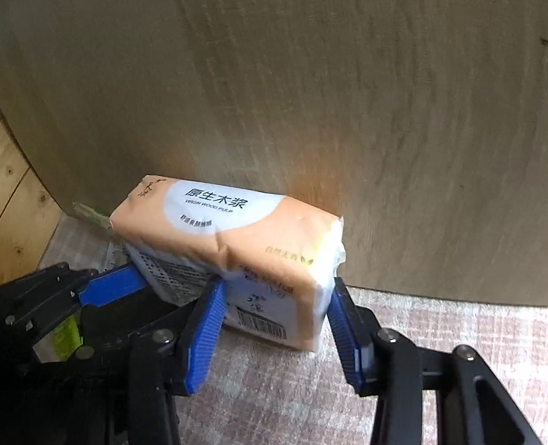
- the spot at 172,109 depth (cm): 11.2
- distance camera to the spot at 197,100 (cm): 10.5
- the spot at 394,359 distance from lens (cm): 6.4
